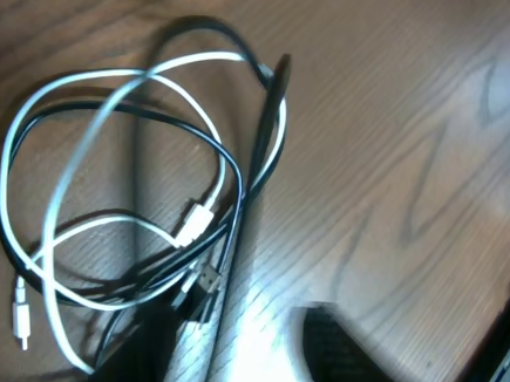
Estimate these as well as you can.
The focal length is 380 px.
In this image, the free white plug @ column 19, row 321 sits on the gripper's left.
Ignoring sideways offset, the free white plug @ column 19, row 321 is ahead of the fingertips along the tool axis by 76 mm.
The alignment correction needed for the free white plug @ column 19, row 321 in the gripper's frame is 115 mm to the left and 77 mm down.
